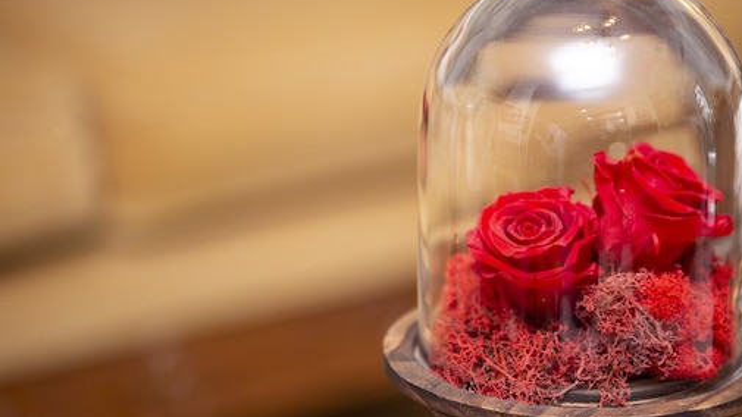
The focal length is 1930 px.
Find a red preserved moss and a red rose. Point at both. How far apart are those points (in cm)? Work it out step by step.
Red preserved moss: at (588, 339), depth ≈ 76.9 cm
Red rose: at (651, 209), depth ≈ 77.5 cm
Difference across the image ≈ 5.8 cm
Depth difference = 77.5 - 76.9 = 0.6 cm
Total distance = √(difference across the image² + depth difference²) = √(5.8² + 0.6²) = 5.8 cm
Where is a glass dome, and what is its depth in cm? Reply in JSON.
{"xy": [586, 190], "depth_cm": 79.5}
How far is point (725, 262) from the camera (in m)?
0.818
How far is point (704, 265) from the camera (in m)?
0.798
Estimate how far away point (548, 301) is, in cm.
77.4
